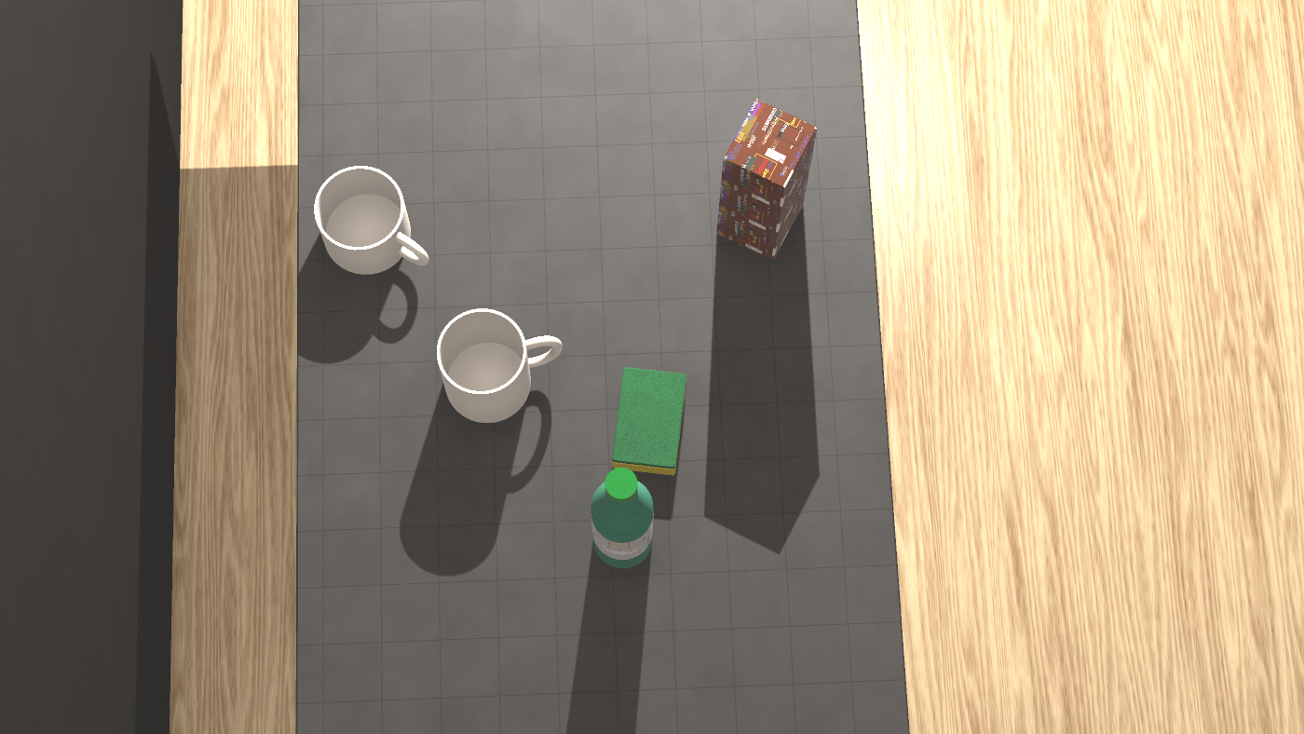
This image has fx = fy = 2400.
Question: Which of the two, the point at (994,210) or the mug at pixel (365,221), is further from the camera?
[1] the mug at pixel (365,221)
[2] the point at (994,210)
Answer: 2

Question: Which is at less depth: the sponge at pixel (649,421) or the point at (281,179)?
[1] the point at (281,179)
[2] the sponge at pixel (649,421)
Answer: 2

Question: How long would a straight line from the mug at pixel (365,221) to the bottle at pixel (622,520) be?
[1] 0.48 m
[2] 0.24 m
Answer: 1

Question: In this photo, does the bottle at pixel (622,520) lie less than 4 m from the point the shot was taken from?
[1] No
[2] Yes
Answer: 2

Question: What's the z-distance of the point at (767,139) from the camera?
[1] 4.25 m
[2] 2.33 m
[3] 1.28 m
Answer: 2

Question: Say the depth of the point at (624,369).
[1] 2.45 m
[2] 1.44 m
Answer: 1

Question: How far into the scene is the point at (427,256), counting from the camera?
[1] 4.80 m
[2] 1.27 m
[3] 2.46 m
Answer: 3

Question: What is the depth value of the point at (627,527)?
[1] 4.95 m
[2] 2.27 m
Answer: 2

